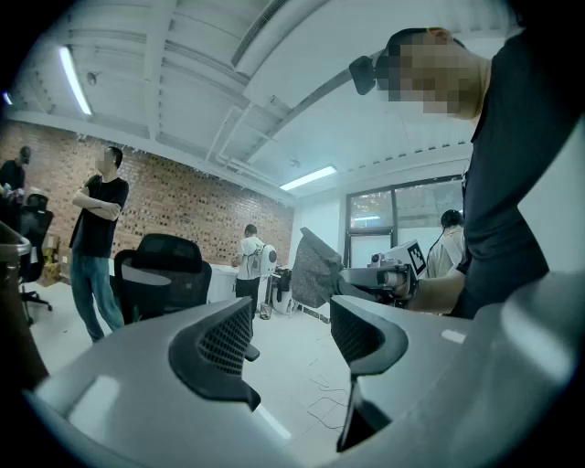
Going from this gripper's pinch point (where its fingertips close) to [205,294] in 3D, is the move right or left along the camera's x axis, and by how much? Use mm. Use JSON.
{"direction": "left", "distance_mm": 521}

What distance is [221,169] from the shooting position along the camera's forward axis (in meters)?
2.43

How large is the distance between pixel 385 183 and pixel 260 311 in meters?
3.40

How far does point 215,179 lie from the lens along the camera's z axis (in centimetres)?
242.8

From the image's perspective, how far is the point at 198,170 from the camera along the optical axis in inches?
87.01

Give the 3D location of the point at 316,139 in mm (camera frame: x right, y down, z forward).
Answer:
(363, -1418, 1853)

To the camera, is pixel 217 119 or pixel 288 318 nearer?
pixel 217 119

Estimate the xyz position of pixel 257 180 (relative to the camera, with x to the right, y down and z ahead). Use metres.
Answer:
(-0.791, -1.158, 2.916)

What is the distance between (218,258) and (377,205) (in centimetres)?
325.8

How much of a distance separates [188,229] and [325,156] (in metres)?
2.74

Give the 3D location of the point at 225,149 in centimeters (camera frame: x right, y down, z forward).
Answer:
(-125.1, -154.1, 218.6)

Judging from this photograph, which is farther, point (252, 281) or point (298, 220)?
point (298, 220)

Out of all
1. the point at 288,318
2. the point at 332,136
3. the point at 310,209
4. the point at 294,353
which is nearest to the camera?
the point at 294,353

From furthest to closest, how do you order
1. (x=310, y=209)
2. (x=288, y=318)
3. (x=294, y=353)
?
1. (x=310, y=209)
2. (x=288, y=318)
3. (x=294, y=353)

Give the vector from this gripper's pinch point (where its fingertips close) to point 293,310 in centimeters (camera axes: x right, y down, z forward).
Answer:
(1.4, 158.6, 255.9)

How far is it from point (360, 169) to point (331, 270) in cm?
287.0

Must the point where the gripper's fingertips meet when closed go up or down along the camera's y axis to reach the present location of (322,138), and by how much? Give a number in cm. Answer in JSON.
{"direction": "up", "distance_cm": 147.0}

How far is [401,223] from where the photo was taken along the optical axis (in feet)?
6.84

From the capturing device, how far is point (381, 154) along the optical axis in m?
1.89

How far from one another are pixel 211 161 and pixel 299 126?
180.6cm

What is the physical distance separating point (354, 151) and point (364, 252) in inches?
72.51

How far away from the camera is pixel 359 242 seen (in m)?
2.58

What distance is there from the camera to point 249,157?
2.26 meters

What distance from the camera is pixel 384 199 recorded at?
2.37 m

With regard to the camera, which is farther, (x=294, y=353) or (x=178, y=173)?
(x=178, y=173)

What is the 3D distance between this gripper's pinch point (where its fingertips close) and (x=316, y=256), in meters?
0.10

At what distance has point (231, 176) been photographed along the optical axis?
8.478ft
